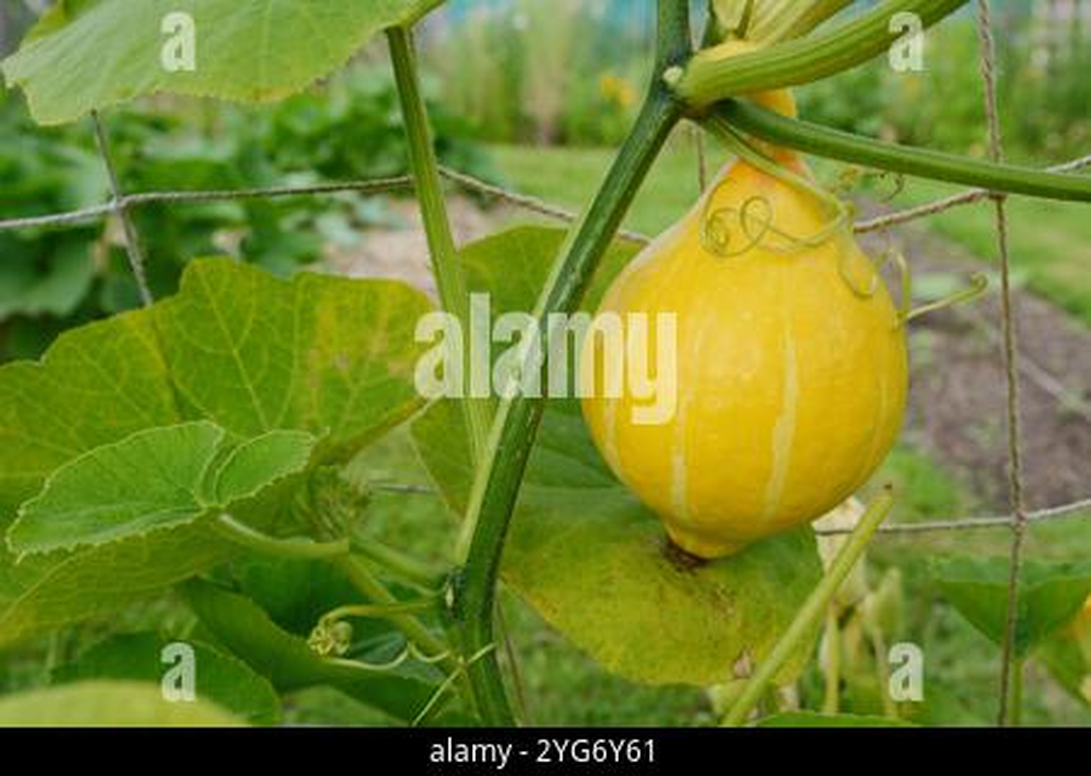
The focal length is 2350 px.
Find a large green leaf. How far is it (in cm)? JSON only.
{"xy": [614, 534], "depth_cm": 94.9}
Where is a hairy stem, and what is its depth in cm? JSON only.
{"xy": [435, 221], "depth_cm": 90.1}
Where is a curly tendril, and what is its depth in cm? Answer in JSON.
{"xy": [762, 212], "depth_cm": 85.5}
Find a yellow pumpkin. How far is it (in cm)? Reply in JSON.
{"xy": [752, 364], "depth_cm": 84.0}
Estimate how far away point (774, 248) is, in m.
0.846
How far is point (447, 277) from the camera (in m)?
0.900
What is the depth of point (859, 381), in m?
0.850
